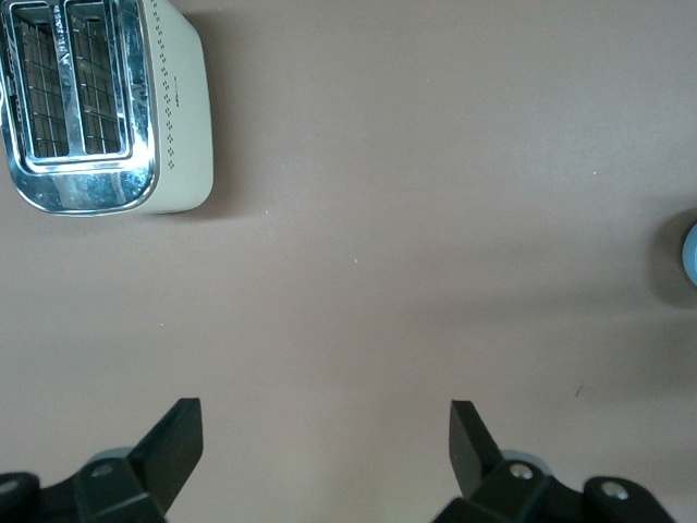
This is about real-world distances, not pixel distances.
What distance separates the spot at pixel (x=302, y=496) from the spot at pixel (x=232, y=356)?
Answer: 241 millimetres.
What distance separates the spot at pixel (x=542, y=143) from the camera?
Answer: 556 millimetres.
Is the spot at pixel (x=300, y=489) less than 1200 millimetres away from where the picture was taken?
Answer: Yes.
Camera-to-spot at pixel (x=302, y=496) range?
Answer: 639 millimetres.
